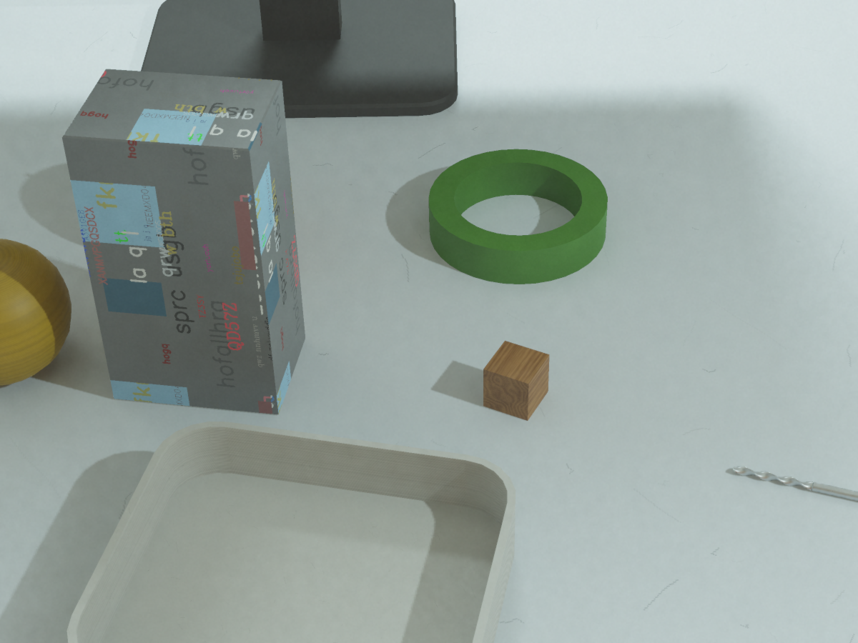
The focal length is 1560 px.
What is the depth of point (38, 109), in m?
1.061
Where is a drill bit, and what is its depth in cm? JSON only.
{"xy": [796, 482], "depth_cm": 76.6}
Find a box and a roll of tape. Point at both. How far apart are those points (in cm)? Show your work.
Box: at (189, 237), depth ≈ 75.0 cm
Roll of tape: at (518, 250), depth ≈ 88.4 cm
Difference in the image plane ≈ 16.6 cm
Depth difference = 88.4 − 75.0 = 13.4 cm
Total distance = √(difference in the image plane² + depth difference²) = √(16.6² + 13.4²) = 21.3 cm
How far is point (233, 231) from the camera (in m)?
0.744
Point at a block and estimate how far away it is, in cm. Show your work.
Pixel: (515, 380)
Opposite edges: (504, 413), (526, 347)
Apparent size = √((526 − 504)² + (413 − 347)²) = 70 px
Physical size ≈ 3.6 cm
Distance = focal length × physical size / apparent size = 1560 × 3.6 / 70 = 80.2 cm
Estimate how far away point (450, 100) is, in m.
1.046
